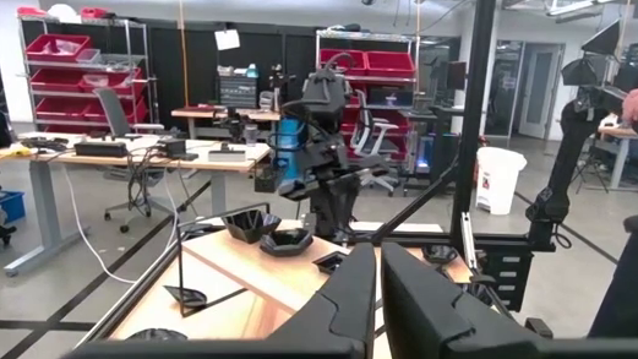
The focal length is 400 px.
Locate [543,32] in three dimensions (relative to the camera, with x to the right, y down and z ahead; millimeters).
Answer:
(2842, -1863, 4890)

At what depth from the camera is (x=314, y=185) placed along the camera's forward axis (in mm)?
636

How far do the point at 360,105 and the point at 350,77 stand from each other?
1.319ft

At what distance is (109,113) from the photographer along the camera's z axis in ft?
10.461

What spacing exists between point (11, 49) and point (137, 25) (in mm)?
1547

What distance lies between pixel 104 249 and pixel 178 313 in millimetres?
2439

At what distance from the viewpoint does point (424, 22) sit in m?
4.773

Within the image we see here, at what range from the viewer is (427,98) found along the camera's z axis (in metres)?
4.386

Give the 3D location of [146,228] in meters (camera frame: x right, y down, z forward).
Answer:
(-1.351, 0.388, 3.183)

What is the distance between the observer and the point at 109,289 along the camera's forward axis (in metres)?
2.357

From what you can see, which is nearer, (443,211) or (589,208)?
(443,211)

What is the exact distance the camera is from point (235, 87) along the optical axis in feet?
15.144

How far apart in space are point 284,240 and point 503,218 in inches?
130.17

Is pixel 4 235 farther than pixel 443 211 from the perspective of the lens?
Yes

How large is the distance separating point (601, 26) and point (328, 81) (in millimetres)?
5788

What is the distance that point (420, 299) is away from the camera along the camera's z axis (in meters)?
0.072

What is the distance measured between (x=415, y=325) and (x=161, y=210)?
3551 mm

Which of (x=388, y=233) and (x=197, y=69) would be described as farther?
(x=197, y=69)

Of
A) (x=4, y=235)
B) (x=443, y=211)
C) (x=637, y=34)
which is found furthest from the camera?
(x=637, y=34)

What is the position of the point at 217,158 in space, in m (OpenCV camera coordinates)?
(-0.555, -0.112, 2.228)

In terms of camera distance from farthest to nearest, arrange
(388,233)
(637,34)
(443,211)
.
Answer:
(637,34) → (443,211) → (388,233)

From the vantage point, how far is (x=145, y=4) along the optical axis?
15.512 feet

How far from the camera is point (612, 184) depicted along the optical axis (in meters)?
4.704
